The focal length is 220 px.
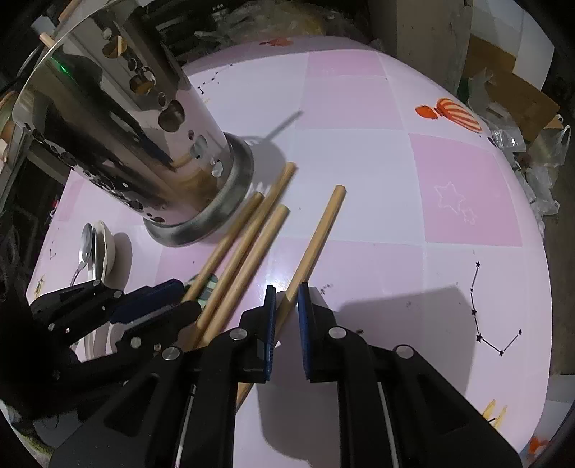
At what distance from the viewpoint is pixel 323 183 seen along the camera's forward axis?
153 millimetres

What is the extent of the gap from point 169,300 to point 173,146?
0.101m

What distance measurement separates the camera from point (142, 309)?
0.380ft

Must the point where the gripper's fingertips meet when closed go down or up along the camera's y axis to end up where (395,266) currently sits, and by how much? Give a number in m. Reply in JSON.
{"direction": "up", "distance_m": 0.019}

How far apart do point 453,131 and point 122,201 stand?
27.5 centimetres

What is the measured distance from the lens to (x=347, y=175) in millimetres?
151

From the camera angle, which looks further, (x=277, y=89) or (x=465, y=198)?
(x=277, y=89)

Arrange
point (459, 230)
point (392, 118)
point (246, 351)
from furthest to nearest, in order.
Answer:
point (392, 118) → point (459, 230) → point (246, 351)

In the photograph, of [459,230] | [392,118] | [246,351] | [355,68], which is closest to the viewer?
[246,351]

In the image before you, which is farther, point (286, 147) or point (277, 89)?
point (277, 89)

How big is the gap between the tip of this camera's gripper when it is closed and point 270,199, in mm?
70

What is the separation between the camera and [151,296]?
12.3 centimetres

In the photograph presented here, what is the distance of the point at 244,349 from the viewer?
0.244 ft

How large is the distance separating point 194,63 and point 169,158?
1.142 feet

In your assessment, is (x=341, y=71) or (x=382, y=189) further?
(x=341, y=71)

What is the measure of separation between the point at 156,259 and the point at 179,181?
0.081 m

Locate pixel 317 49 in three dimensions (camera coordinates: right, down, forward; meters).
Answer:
(0.049, -0.275, 0.234)

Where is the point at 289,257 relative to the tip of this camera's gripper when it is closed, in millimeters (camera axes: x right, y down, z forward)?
(2, -24, 11)

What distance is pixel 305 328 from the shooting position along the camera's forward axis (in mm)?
85

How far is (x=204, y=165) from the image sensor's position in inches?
5.32

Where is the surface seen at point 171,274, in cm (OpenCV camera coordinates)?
(-9.0, 2.9, 15.7)

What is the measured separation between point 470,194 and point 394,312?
10.9 centimetres

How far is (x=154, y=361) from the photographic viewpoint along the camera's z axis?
0.198 ft

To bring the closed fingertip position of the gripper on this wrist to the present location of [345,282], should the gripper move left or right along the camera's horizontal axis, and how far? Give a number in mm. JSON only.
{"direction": "right", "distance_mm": 35}

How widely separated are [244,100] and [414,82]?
0.200 metres

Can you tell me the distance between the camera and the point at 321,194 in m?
0.151

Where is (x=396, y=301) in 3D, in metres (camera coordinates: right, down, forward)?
(0.066, 0.037, 0.115)
